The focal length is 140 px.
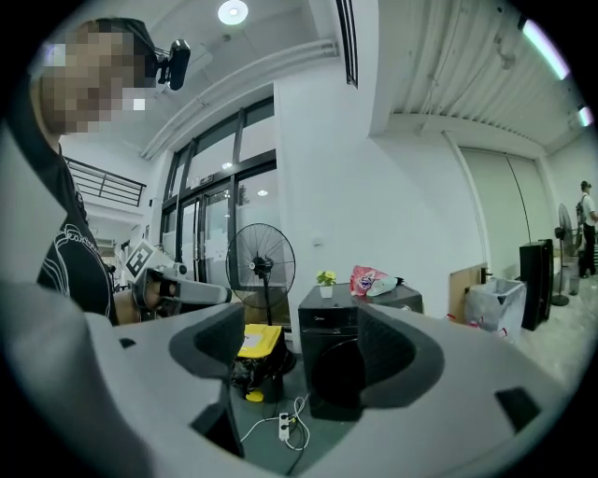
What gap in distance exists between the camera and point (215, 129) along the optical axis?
2820 millimetres

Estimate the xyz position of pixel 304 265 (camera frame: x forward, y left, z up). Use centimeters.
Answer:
(145.2, -5.9, -30.0)

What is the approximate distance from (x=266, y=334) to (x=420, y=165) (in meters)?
2.203

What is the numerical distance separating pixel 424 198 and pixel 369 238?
0.766 meters

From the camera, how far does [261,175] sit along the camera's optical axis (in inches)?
83.60

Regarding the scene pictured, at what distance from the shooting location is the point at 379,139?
4.421 ft

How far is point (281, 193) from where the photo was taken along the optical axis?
1.618 meters

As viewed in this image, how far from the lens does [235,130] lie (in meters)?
2.487

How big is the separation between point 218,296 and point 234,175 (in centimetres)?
251.9

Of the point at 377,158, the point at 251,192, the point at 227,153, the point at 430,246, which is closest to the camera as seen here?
the point at 430,246

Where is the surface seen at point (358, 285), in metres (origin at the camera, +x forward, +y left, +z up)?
(0.718, -0.328, -0.265)

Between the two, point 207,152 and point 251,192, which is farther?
point 207,152

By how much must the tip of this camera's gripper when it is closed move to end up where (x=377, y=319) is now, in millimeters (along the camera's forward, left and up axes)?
(-44, -48, 9)

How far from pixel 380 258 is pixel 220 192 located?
269.4 cm

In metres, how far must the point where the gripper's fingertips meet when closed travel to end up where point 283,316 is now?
1.678

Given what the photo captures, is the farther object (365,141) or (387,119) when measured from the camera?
(365,141)

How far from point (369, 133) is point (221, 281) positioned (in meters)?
2.961

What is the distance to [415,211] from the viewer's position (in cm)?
118.2

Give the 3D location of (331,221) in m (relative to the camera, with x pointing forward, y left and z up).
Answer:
(1.420, -0.336, 0.156)

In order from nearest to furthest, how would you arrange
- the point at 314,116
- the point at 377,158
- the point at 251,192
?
the point at 377,158, the point at 314,116, the point at 251,192

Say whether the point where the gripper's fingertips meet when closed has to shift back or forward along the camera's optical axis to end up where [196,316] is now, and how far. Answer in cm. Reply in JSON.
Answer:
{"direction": "back", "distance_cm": 5.0}

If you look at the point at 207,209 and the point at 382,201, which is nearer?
the point at 382,201

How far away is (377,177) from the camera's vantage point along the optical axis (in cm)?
132.1

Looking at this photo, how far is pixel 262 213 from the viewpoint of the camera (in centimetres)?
201.9

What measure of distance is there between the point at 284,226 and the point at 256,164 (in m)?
1.261

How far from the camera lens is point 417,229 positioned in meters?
1.162

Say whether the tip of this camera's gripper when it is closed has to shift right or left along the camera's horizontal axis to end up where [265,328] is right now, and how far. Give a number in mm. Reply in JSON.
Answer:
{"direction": "left", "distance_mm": 241}
